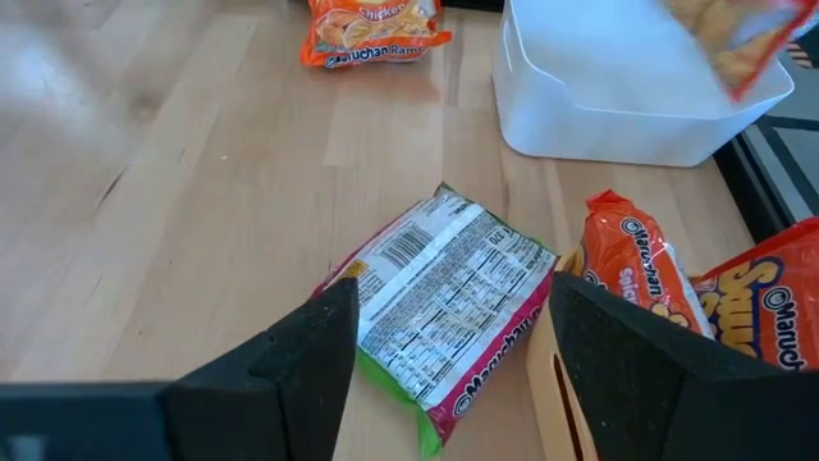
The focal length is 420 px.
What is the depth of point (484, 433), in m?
0.224
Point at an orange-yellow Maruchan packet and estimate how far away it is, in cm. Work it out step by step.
Pixel: (365, 31)
Edges: (309, 33), (451, 33)
Size in pixels = 451 − 309 = 142 px
Real size ≈ 13.1 cm
Distance = focal length × real size / size in pixels = 420 × 13.1 / 142 = 38.7 cm
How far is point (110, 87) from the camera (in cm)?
34.9
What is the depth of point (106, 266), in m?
0.259
